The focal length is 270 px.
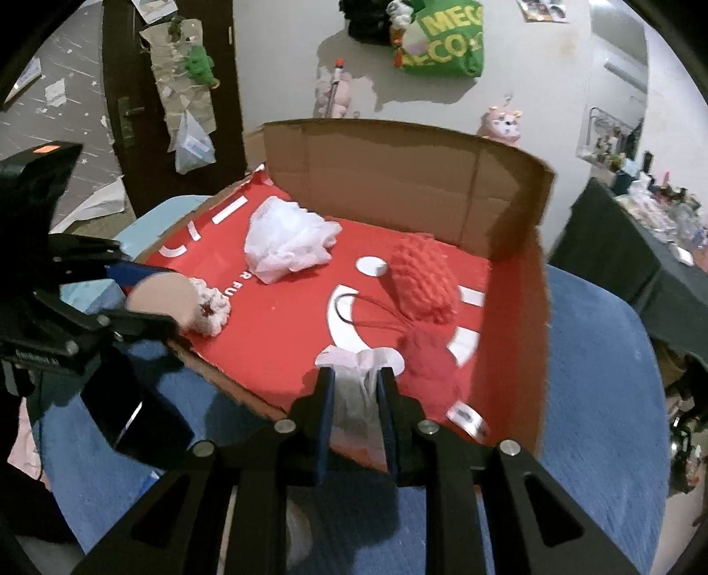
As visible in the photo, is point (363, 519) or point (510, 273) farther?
point (510, 273)

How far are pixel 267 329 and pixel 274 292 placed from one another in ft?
0.15

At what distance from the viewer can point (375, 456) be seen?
11.3 centimetres

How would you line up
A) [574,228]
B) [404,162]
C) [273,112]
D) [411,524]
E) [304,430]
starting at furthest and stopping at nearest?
[273,112] → [574,228] → [404,162] → [411,524] → [304,430]

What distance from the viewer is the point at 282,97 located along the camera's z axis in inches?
42.32

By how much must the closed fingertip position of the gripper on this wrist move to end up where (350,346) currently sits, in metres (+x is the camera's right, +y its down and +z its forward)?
(-0.005, -0.005, 0.087)

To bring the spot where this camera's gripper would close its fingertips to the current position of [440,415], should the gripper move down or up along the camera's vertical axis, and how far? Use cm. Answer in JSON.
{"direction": "down", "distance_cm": 3.2}

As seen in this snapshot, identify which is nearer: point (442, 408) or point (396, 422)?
point (396, 422)

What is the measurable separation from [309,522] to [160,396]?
0.526 ft

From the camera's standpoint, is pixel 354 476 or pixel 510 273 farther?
pixel 510 273

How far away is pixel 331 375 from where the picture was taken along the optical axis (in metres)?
0.11

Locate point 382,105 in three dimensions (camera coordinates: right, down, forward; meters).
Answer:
(0.121, -0.881, 0.945)

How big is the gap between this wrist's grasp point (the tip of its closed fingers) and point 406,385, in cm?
5.1

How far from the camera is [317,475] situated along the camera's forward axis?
6.7cm

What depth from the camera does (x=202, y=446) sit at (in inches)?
2.50

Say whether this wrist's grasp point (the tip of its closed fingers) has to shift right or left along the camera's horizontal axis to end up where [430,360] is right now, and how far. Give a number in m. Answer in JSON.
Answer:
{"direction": "right", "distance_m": 0.049}

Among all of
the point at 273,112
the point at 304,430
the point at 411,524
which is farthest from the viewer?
the point at 273,112

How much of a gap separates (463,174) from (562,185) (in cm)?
102.5

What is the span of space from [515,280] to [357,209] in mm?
209

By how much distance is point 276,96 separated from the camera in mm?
1080

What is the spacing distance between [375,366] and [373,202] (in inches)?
9.50

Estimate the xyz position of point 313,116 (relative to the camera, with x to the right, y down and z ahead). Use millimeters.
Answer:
(-210, -957, 1106)

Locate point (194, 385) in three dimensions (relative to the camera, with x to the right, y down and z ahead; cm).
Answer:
(-13.4, 6.5, 19.2)

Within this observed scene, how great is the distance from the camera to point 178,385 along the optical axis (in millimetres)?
190

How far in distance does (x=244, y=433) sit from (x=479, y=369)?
185mm

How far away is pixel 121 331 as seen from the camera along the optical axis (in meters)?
0.10

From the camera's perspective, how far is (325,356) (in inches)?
5.53
